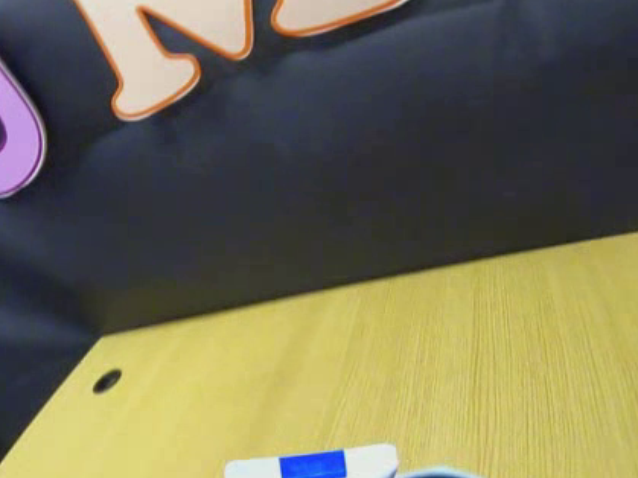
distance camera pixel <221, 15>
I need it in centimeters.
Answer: 46.4
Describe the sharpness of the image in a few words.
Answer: Slightly soft and low-resolution
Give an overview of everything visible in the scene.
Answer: A light yellowish wood-grain table with a small dark round hole stands against a dark backdrop decorated with large letter shapes, some peach with orange outlines and one purple at the left. At the bottom edge, a white object with a blue band is partly visible, next to the rim of something pale and rounded.
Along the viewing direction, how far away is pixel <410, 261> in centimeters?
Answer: 58.4
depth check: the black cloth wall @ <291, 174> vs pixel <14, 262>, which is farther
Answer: pixel <14, 262>
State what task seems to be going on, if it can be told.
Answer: Unclear; no manipulation is plainly visible
